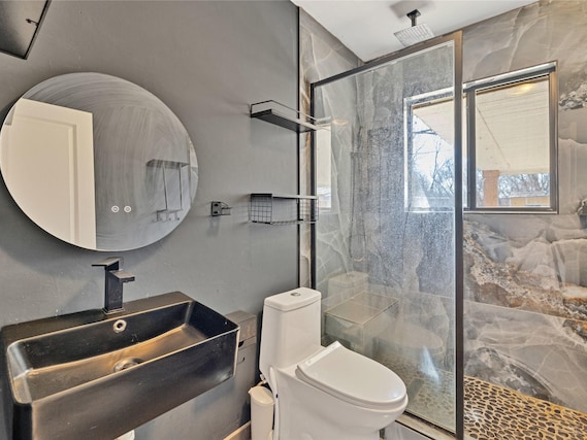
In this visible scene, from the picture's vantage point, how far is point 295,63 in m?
2.01

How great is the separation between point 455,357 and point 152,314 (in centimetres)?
156

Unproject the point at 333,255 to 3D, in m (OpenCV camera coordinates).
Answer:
(0.31, 0.27, 2.19)

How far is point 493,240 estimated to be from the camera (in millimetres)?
2210

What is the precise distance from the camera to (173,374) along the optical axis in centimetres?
82

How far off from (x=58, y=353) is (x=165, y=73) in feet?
3.93

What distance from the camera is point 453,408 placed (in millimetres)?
1579

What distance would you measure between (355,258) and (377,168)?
0.67 metres

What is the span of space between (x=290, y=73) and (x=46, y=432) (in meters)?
2.07

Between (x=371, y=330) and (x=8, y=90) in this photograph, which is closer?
(x=8, y=90)

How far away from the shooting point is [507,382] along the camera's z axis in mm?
2150

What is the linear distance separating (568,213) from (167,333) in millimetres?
2556

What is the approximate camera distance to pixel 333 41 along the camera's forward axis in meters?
2.36

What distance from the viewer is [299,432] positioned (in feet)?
4.80

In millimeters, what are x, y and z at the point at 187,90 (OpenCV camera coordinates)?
(-525, -641, 1381)

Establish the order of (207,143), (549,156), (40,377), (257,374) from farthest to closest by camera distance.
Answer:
(549,156), (257,374), (207,143), (40,377)

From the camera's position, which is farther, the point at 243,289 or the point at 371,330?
the point at 371,330

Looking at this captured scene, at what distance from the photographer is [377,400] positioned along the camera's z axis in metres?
1.26

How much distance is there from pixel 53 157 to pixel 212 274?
2.71 feet

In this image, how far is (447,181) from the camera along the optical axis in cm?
161

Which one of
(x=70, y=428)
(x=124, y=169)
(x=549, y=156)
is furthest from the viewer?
(x=549, y=156)

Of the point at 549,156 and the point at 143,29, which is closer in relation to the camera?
the point at 143,29

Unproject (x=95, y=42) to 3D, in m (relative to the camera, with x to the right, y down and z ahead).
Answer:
(-0.78, -0.70, 1.09)
